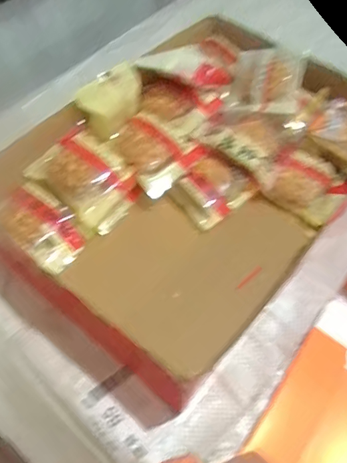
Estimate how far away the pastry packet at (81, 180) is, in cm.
54.4
